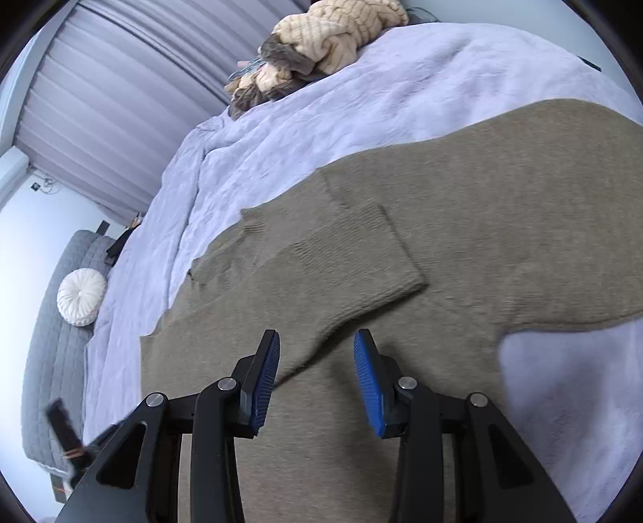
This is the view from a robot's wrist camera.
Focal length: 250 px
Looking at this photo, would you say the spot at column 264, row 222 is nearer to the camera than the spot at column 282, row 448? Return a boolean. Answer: False
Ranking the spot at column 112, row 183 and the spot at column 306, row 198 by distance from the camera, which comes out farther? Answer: The spot at column 112, row 183
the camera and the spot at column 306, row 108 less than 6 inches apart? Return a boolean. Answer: False
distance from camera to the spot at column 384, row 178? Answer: 6.6 inches
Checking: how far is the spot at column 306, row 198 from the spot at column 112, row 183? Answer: 86.3 inches
